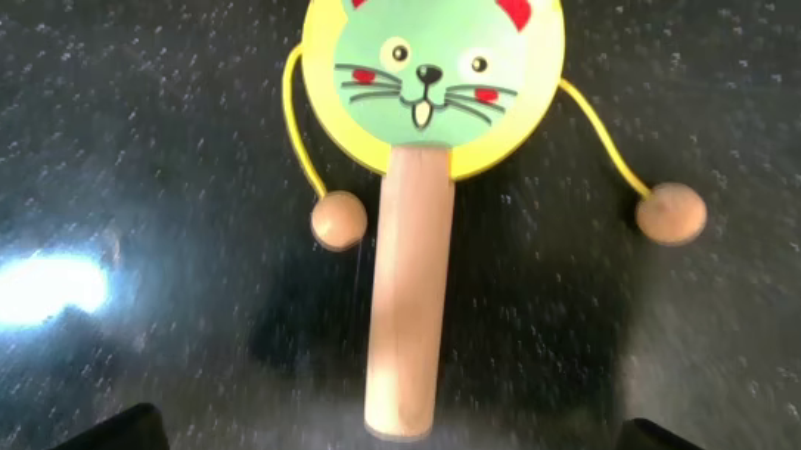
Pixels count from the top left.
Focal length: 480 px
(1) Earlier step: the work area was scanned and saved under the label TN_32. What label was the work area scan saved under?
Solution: TN_32
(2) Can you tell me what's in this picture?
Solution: A toy rattle drum with a green cat face, a wooden handle and two beads on yellow cords lies on a dark, speckled, shiny surface.
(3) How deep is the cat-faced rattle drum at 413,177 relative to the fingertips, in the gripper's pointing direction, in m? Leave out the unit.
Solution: 0.035
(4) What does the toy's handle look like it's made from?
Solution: It seems to be made of smooth, pale wood.
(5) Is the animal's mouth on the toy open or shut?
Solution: Open
